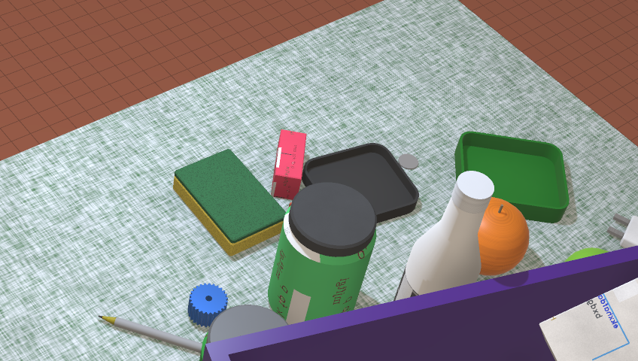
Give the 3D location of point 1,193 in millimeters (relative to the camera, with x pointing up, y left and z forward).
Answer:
(-13, 305, 1130)

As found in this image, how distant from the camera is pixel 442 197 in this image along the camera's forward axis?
1.23 m

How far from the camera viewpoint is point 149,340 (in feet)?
3.43

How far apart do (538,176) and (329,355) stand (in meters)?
0.45

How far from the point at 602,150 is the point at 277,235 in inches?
15.95

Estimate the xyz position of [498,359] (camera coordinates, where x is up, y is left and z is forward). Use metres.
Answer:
(-0.155, -0.156, 1.019)

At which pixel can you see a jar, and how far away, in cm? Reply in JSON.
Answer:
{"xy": [322, 253], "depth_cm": 99.5}

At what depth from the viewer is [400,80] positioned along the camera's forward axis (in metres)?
1.34

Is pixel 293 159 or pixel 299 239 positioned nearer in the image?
pixel 299 239

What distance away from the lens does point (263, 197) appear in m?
1.15

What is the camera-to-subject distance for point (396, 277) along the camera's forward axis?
44.97 inches

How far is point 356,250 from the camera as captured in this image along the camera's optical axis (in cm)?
100.1

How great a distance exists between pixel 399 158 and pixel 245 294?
0.26 meters

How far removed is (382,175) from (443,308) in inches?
13.11

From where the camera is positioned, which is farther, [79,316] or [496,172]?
[496,172]

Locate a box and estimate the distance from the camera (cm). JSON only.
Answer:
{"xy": [288, 165], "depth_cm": 117.4}

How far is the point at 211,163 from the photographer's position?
3.829 feet

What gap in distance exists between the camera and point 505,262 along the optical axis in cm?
112.2

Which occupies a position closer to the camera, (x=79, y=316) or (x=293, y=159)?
(x=79, y=316)
